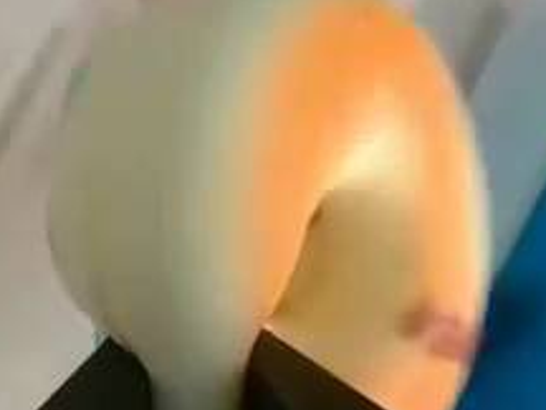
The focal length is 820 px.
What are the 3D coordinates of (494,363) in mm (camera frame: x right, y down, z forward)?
(70, 52, 283)

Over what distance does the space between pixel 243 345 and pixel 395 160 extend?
0.04 m

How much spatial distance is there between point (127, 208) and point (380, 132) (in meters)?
0.04

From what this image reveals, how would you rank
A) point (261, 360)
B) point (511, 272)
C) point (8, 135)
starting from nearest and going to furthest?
1. point (261, 360)
2. point (8, 135)
3. point (511, 272)

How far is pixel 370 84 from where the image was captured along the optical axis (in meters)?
0.12

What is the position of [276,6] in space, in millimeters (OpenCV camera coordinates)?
(0, -25, 109)

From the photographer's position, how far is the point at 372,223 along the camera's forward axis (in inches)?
4.93

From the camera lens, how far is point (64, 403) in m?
0.08

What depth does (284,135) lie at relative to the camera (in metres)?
0.10

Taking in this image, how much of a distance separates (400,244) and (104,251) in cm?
4.9

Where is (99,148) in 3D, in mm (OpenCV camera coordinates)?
(-22, -7, 102)

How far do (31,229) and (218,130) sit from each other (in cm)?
12.6

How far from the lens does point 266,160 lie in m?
0.10

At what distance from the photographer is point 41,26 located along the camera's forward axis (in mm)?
204

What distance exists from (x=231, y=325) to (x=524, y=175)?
0.801 feet

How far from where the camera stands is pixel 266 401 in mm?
89

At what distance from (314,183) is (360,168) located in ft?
0.04

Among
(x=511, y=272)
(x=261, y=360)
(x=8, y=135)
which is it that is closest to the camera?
(x=261, y=360)

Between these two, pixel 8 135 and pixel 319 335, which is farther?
pixel 8 135

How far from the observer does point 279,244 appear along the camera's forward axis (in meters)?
0.10

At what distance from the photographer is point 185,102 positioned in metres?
0.10

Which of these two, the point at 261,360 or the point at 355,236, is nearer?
the point at 261,360

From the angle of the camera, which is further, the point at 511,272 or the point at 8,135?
the point at 511,272
